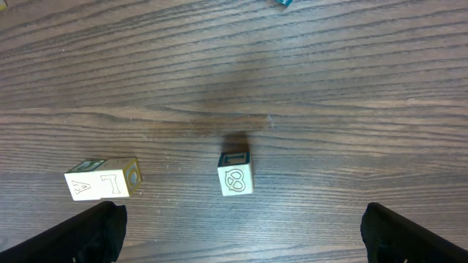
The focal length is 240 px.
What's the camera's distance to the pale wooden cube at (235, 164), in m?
Close to 0.212 m.
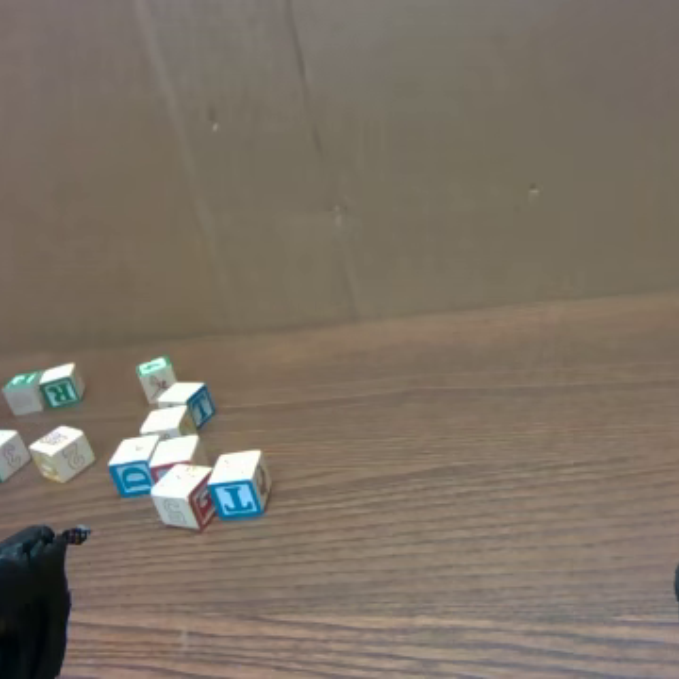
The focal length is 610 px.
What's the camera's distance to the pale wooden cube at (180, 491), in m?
Close to 0.386 m.
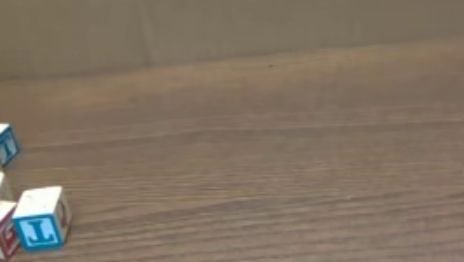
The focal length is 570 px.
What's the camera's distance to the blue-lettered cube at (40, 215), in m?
Close to 0.385 m.
